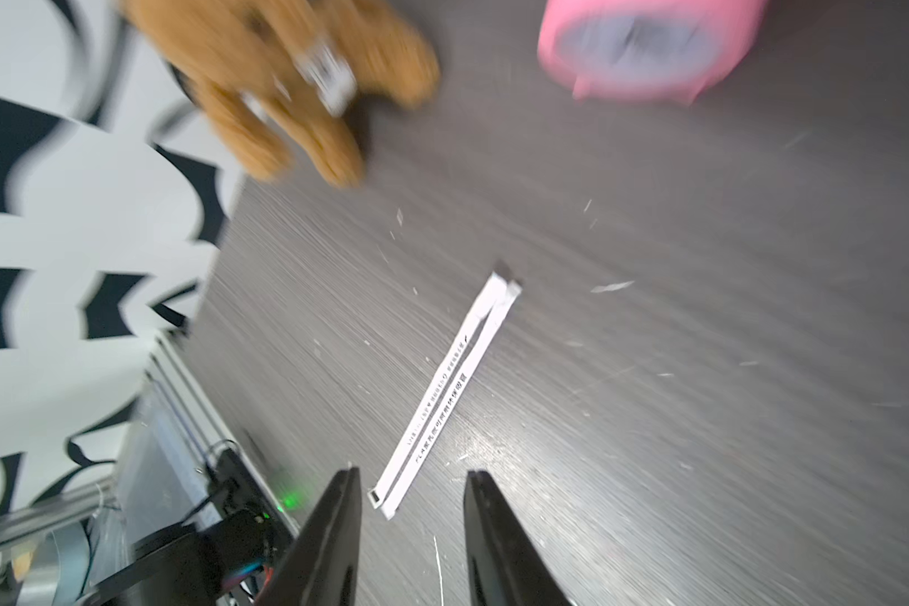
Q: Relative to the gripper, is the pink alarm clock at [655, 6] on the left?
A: no
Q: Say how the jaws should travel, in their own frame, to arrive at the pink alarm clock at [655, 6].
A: right 10.7 cm, up 11.4 cm and forward 14.3 cm
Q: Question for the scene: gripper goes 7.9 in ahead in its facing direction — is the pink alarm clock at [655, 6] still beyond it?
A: no
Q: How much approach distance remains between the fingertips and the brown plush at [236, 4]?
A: approximately 18.0 cm
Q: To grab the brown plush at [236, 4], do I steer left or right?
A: left
